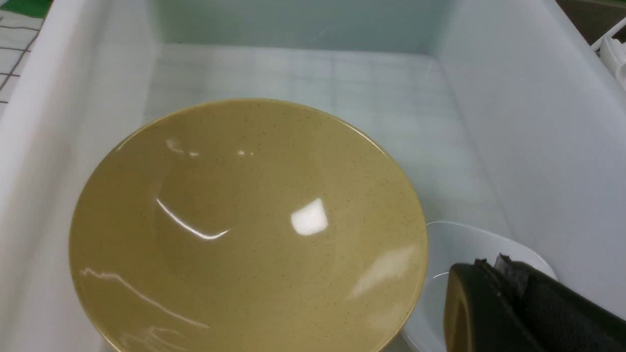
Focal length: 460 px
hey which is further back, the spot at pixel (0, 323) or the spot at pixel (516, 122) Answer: spot at pixel (516, 122)
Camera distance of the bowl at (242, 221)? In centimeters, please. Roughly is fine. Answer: 37
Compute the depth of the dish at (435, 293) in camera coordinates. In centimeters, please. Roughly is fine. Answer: 36
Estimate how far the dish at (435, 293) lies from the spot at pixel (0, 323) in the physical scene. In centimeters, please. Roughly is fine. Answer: 28
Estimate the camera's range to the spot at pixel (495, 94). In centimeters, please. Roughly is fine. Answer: 45
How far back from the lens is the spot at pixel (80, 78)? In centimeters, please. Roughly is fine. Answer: 31
